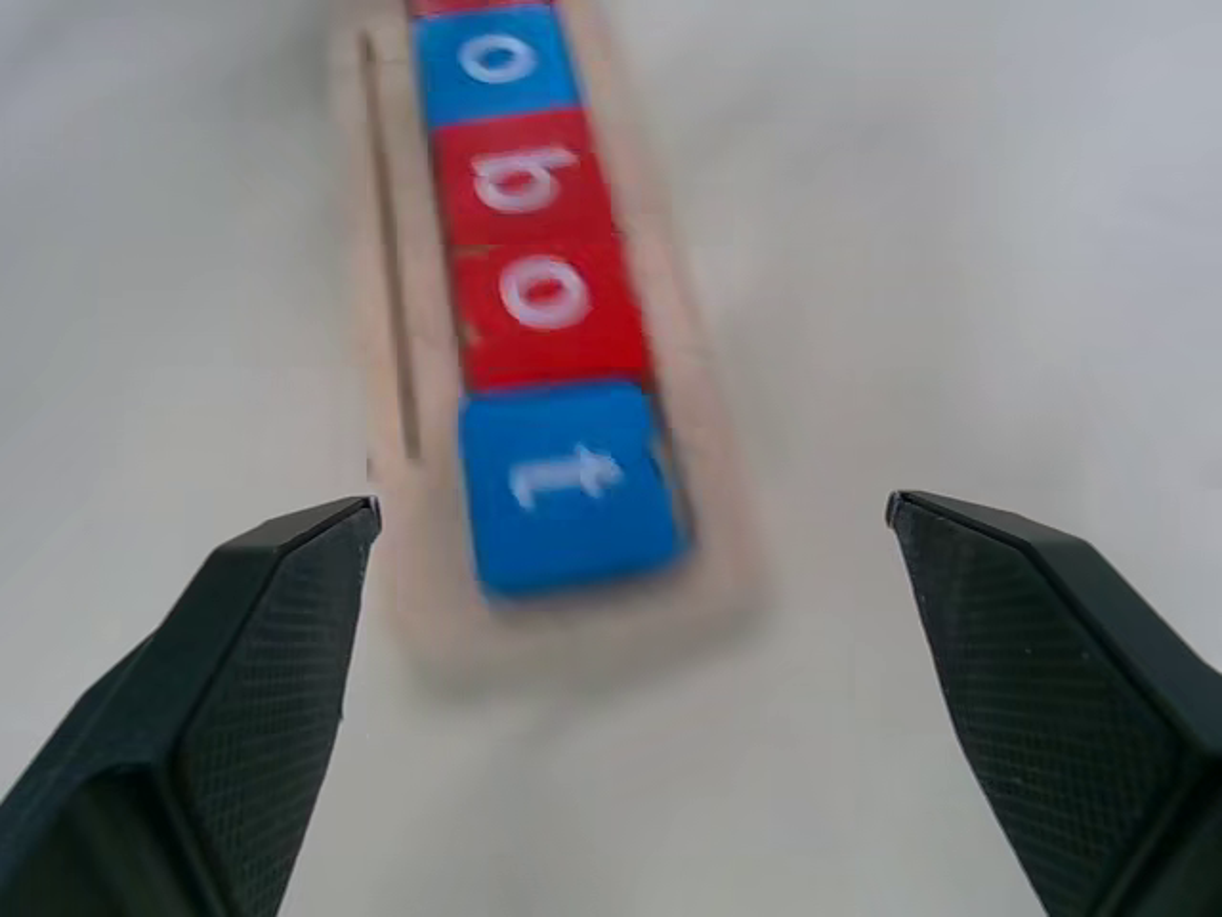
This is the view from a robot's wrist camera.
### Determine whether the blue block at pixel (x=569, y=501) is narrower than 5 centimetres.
Yes.

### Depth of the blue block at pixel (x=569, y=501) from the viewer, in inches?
4.5 inches.

